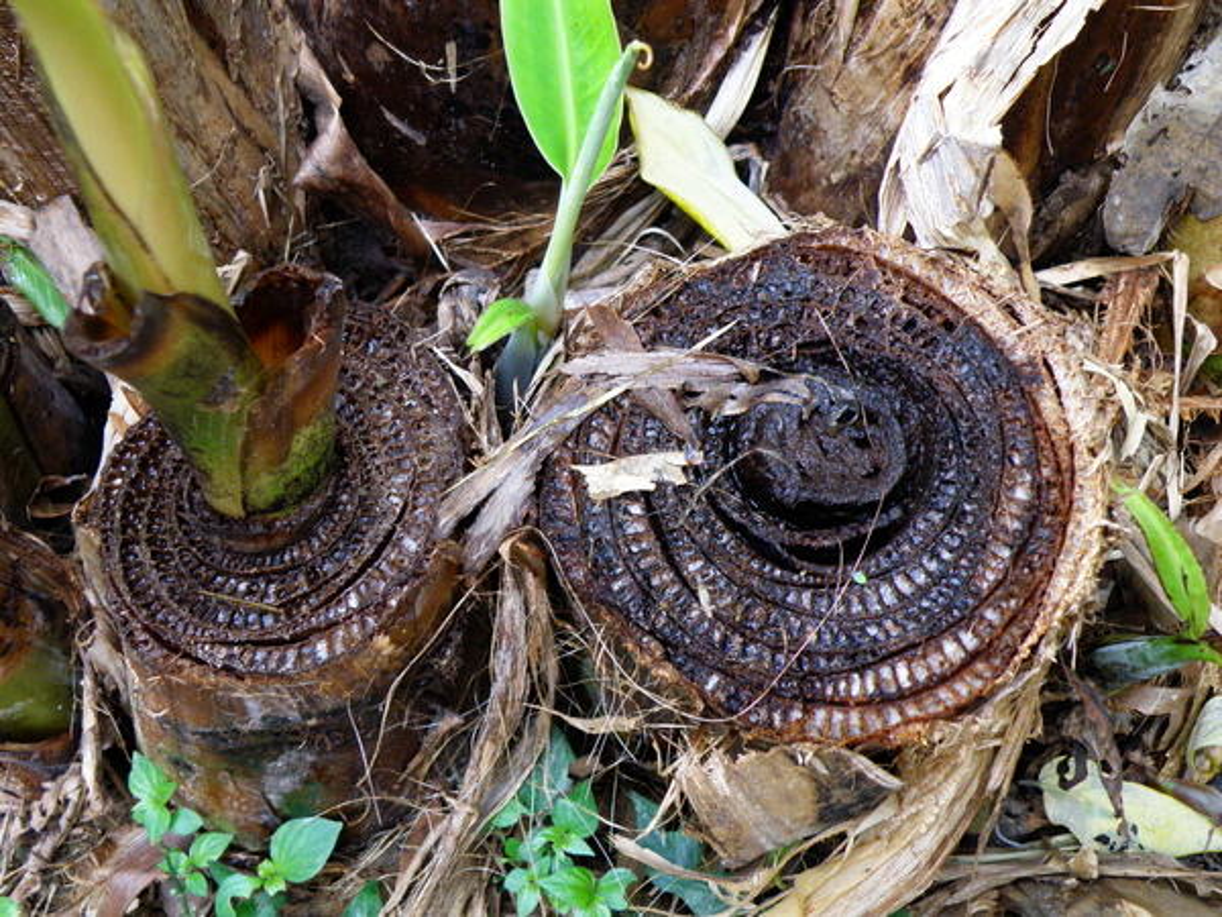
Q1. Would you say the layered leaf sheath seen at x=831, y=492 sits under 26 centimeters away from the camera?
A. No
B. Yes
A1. A. No

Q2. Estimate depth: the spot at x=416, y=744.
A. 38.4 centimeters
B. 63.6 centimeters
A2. B. 63.6 centimeters

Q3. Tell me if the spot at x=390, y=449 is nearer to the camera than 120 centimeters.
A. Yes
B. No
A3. A. Yes

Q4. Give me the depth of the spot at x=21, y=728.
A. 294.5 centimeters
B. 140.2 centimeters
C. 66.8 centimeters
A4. C. 66.8 centimeters

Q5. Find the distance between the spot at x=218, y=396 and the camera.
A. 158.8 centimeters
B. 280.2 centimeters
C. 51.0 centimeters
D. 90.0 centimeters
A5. C. 51.0 centimeters

